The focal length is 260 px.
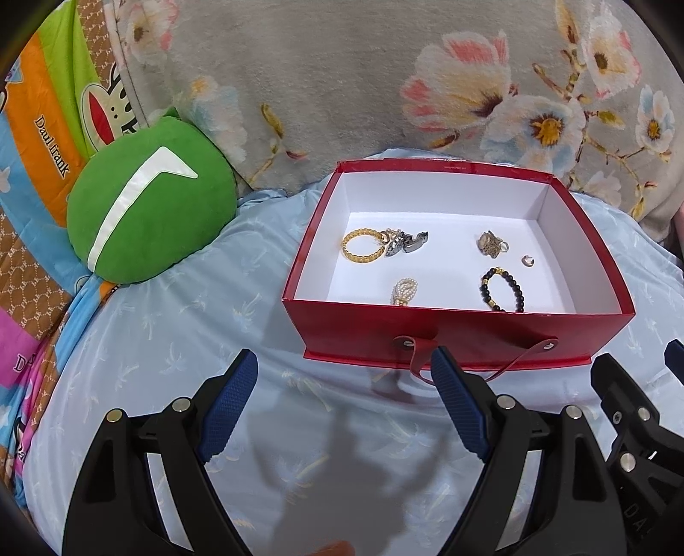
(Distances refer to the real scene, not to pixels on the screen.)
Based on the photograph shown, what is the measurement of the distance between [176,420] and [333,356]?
0.191 meters

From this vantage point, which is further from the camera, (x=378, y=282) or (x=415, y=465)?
(x=378, y=282)

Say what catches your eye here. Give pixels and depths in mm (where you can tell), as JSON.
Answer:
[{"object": "small ring", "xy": [527, 260]}, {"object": "bronze charm", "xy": [490, 244], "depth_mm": 304}, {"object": "red box", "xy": [453, 332], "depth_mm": 177}, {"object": "grey floral blanket", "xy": [385, 86], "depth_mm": 313}, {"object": "black bead bracelet", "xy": [501, 290]}, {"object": "green round cushion", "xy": [145, 210], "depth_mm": 340}]

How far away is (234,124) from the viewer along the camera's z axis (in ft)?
1.248

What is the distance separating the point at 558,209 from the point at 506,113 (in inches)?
6.88

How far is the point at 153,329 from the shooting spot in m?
0.292

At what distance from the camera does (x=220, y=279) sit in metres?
0.349

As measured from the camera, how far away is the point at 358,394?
207 millimetres

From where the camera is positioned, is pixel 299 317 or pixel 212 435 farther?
pixel 299 317

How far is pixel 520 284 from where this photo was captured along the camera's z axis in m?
0.267

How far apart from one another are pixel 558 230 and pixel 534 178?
0.270ft

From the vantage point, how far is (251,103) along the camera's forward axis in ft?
1.143

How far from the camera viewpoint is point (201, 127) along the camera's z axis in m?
0.383

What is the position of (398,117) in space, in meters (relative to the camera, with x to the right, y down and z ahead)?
(0.089, -0.254, 0.355)

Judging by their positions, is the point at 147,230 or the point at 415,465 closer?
the point at 415,465

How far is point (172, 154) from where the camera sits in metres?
0.360

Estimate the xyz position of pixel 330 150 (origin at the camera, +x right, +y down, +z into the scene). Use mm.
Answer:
(-20, -220, 420)
